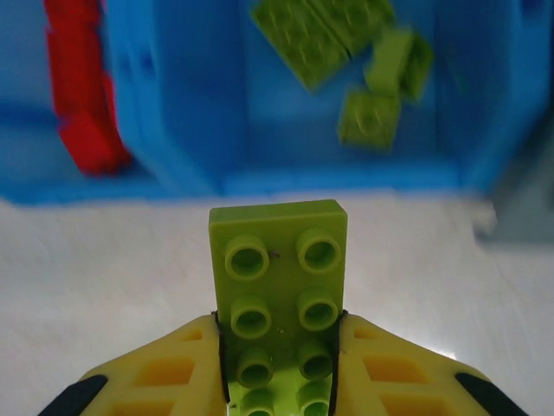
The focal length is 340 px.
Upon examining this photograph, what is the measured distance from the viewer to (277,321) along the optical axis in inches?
3.25

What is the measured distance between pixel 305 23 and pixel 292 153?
0.082m

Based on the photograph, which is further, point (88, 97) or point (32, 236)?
point (32, 236)

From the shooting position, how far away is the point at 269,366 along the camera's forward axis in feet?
0.269

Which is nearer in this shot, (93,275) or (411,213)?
(411,213)

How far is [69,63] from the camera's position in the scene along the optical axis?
250 mm

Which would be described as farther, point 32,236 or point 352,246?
point 32,236

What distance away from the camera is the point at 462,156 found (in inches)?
6.70

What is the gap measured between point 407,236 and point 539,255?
79 mm

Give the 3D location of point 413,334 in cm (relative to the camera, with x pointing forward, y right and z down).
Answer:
(23.8, 9.9, 8.9)

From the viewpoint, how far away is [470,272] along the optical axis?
0.734ft

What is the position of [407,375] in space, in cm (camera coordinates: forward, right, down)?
(6.9, 2.7, 3.4)

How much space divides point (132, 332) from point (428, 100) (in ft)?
0.981

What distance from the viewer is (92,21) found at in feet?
0.826

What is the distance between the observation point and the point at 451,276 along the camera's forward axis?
0.745 ft

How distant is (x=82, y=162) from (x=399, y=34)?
0.228 meters

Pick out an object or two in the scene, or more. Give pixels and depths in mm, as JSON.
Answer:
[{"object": "lime green two-by-four brick", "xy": [279, 277], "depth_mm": 79}, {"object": "blue bin", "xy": [346, 178], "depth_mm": 181}]

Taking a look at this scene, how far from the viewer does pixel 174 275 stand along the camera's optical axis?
0.927 feet
